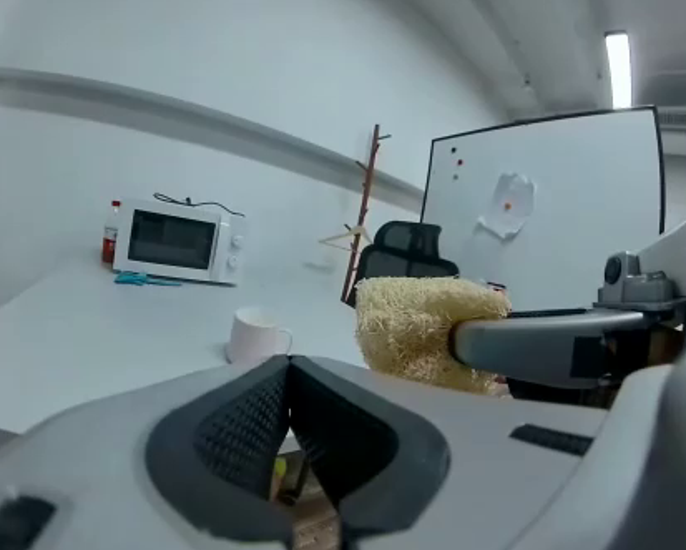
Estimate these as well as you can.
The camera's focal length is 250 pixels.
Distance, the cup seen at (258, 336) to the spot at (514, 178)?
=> 1.242 m
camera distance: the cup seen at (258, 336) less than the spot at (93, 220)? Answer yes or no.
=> yes
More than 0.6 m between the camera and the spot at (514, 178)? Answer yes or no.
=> yes
